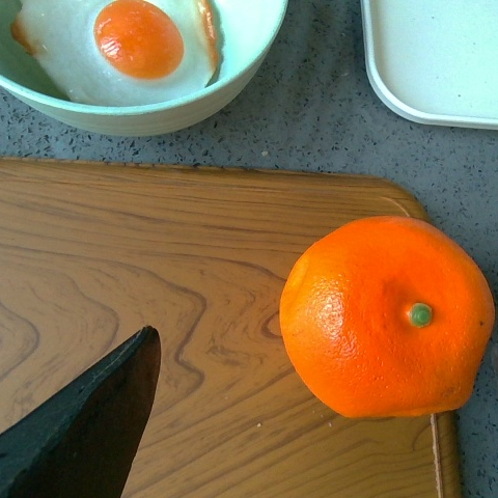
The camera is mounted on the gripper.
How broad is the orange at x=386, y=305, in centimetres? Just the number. 7.2
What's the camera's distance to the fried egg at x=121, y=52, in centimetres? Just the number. 18.1
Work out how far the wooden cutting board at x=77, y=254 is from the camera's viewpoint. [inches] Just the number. 6.9
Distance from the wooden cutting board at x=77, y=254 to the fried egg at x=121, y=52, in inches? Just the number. 3.6
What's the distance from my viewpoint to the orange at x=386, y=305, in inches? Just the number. 5.1
